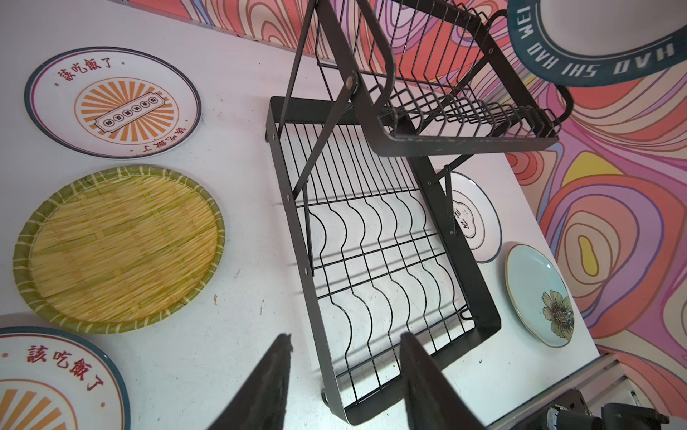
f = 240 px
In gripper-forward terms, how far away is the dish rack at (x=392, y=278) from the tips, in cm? 24.5 centimeters
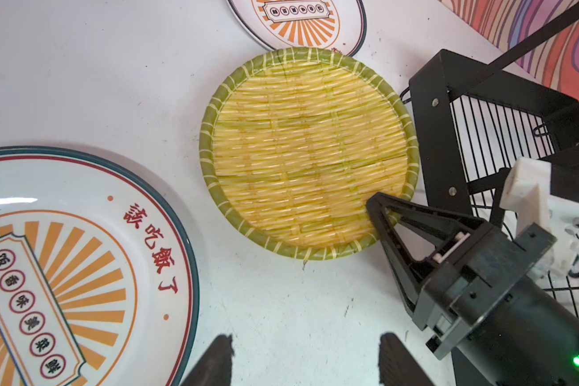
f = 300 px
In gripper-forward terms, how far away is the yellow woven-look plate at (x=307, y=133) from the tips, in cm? 18.9 centimeters
